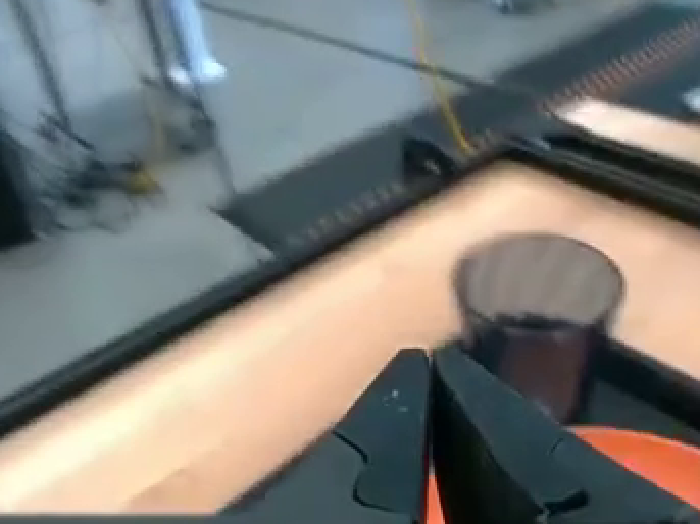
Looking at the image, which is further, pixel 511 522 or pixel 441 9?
pixel 441 9

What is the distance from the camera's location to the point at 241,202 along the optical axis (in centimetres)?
253.3

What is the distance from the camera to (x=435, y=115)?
9.818ft

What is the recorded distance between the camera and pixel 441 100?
3.110 meters

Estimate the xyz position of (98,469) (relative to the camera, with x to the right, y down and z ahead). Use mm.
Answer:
(-167, 138, 439)

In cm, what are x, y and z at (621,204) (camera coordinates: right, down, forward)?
(26.8, -5.6, 64.4)

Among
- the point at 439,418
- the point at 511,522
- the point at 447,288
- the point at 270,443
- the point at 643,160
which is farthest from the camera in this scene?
the point at 643,160

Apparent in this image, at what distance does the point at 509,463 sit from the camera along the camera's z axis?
66 millimetres

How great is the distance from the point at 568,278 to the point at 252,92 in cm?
335.0

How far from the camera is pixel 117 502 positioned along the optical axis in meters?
0.415

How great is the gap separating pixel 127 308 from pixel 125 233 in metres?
0.469

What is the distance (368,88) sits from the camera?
341.2 centimetres

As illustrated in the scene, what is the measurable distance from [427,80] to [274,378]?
3.116m

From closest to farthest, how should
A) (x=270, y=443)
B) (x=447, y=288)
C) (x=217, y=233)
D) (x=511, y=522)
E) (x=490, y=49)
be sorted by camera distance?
(x=511, y=522) < (x=270, y=443) < (x=447, y=288) < (x=217, y=233) < (x=490, y=49)

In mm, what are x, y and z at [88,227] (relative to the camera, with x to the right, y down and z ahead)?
(-978, -129, 2500)

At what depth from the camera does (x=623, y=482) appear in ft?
0.203

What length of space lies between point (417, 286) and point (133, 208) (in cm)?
221.8

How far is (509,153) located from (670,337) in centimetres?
31.0

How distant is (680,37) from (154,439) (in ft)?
12.503

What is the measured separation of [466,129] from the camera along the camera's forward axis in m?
2.832

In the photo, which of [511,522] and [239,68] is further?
[239,68]

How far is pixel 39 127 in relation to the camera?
296.3cm
